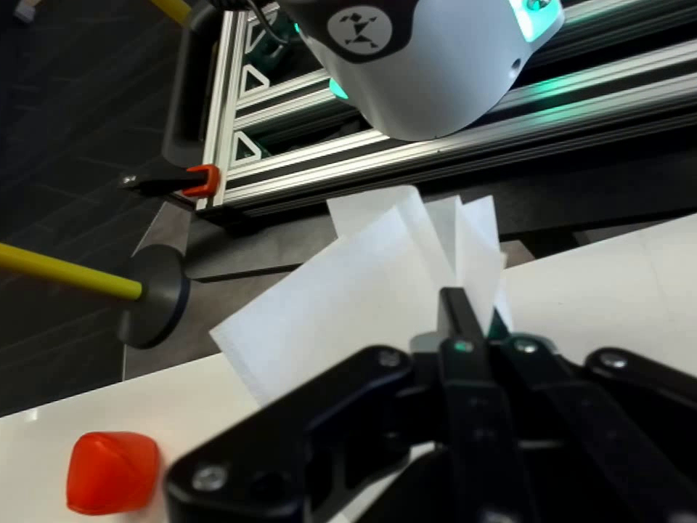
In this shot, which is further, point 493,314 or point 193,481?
point 493,314

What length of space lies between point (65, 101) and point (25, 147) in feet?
1.255

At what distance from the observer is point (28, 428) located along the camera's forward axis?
0.464 meters

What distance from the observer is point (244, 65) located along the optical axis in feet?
1.789

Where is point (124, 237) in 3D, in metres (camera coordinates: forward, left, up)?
(2.305, 0.954, 0.104)

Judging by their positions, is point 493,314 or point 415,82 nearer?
point 493,314

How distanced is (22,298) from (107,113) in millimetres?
995

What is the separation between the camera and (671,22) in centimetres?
34.3

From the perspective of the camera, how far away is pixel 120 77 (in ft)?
9.022

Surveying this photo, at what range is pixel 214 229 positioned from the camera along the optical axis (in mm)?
554

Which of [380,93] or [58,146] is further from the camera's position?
[58,146]

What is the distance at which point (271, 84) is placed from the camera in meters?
0.525

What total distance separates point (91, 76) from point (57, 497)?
119.10 inches

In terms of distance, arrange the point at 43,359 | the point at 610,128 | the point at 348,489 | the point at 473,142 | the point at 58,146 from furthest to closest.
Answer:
the point at 58,146
the point at 43,359
the point at 473,142
the point at 610,128
the point at 348,489

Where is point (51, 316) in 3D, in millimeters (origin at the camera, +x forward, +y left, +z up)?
(2423, 1323, -245)

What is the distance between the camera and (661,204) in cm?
32.8

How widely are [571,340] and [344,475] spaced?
169 millimetres

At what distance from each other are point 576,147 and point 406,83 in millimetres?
126

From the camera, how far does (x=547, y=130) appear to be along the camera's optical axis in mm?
346

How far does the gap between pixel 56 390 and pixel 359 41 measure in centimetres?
235.4

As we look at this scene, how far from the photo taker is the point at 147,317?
6.066 ft

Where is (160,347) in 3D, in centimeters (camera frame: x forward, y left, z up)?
(182.7, 63.8, -29.2)

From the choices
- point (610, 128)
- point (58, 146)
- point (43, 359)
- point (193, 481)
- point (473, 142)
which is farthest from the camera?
point (58, 146)
